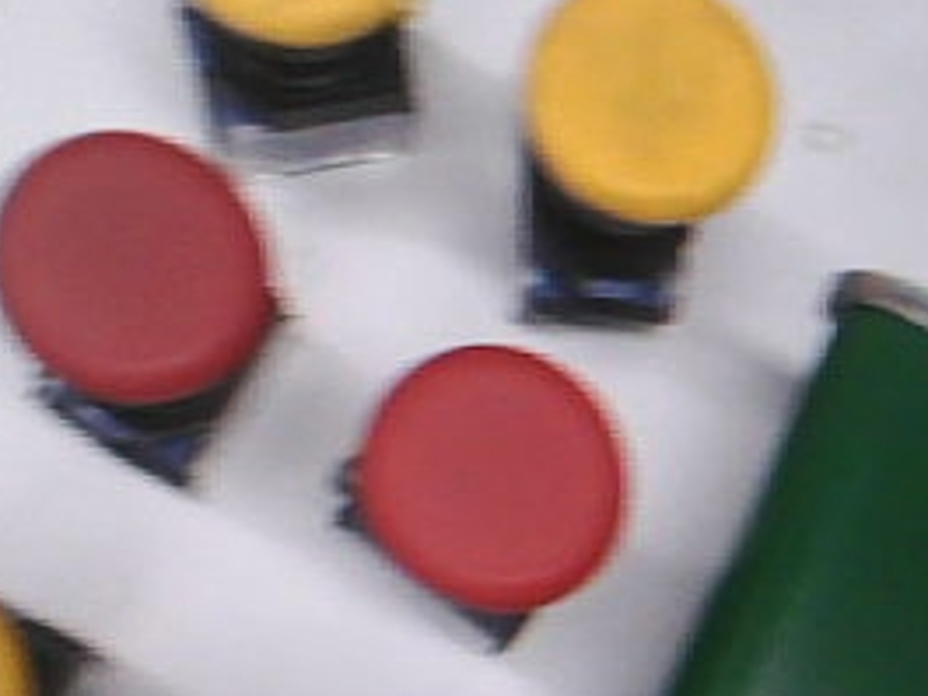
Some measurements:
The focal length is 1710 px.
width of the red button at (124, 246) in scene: 3.4 centimeters
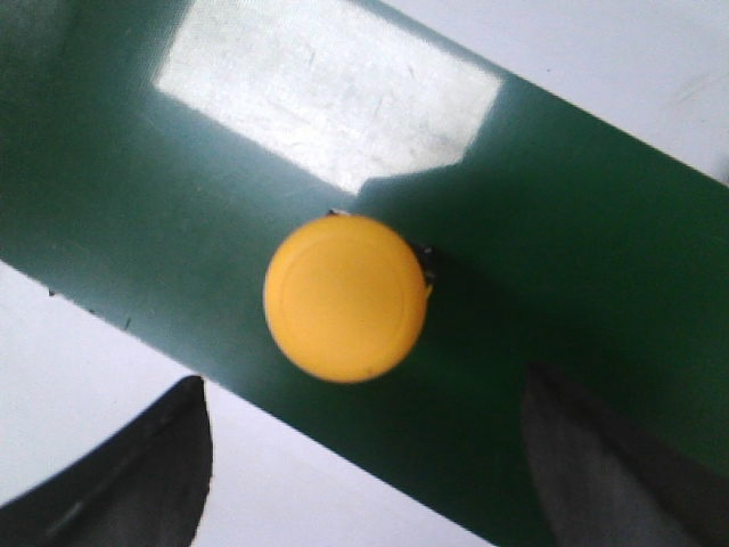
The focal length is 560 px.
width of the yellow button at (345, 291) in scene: 3.6 centimeters
